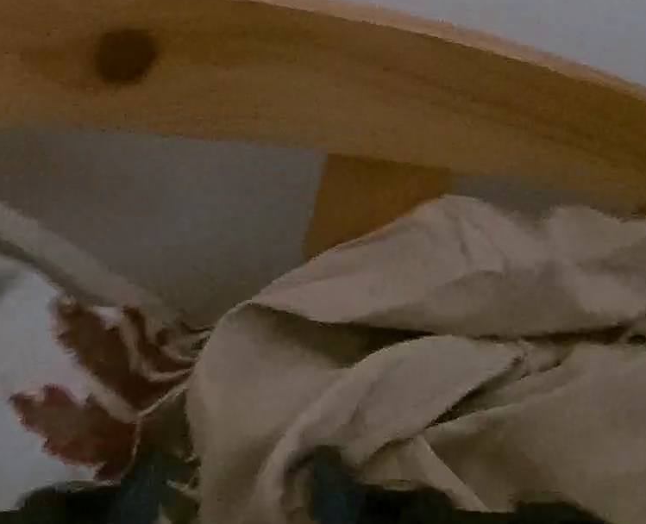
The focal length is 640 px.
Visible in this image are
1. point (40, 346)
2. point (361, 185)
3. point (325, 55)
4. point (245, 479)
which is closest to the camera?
point (245, 479)

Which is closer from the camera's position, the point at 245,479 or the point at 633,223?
the point at 245,479

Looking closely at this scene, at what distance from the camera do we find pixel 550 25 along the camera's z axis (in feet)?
1.025

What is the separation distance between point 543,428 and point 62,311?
0.160 m

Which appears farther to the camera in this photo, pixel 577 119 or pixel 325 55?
pixel 577 119

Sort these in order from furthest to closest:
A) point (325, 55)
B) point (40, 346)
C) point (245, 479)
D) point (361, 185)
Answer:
1. point (361, 185)
2. point (325, 55)
3. point (40, 346)
4. point (245, 479)

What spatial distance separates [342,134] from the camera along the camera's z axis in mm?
236

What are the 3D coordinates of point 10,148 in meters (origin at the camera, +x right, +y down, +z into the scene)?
(-0.107, -0.041, 0.202)

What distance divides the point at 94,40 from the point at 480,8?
0.193 m

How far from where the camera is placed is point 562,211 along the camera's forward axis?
0.278 metres

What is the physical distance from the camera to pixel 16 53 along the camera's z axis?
18.3 cm

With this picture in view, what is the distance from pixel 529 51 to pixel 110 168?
0.179m

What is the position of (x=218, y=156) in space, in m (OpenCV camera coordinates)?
(-0.038, -0.039, 0.233)

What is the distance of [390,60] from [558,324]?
0.397 feet

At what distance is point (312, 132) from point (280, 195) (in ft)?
0.100

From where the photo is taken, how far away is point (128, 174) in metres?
0.225

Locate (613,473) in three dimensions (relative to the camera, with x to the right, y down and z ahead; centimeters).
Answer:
(9.0, 6.2, 17.3)

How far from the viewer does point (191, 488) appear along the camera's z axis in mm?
200

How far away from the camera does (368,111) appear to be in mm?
236

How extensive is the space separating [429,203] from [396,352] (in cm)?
8.0

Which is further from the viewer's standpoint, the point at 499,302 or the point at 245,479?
the point at 499,302

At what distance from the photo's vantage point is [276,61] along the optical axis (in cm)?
21.5

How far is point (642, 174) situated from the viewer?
29.5cm
